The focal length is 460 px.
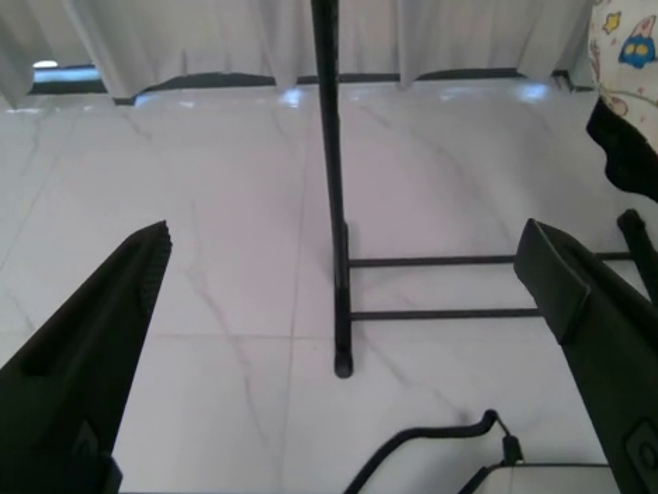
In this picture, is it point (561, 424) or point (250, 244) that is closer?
point (561, 424)

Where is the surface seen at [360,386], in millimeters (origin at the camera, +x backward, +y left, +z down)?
(-998, -69, 303)

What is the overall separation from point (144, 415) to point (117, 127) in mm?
949

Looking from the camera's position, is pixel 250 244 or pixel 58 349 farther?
pixel 250 244

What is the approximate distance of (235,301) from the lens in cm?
111.7

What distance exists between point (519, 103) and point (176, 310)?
3.950 ft

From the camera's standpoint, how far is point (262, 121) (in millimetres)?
1458

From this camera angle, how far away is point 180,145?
4.632 feet

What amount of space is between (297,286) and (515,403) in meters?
0.547

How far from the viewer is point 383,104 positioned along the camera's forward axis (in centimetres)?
147.7

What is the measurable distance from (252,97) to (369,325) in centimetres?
88.6

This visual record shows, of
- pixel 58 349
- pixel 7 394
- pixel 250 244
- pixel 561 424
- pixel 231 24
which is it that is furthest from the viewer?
pixel 231 24

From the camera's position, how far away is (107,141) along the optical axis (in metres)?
1.426

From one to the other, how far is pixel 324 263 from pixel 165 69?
904 millimetres

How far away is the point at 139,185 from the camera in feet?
4.356

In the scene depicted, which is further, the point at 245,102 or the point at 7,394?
the point at 245,102

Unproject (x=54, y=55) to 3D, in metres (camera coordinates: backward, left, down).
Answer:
(-1.477, 0.919, -0.641)

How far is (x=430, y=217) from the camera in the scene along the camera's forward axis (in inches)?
48.78

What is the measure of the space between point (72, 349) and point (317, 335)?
935 mm

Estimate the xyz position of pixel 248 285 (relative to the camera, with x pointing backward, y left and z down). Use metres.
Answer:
(-1.141, 0.202, 0.095)

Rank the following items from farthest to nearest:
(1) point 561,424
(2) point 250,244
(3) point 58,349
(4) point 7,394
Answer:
(2) point 250,244
(1) point 561,424
(3) point 58,349
(4) point 7,394

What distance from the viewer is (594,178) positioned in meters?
1.300

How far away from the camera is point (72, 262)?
3.886ft
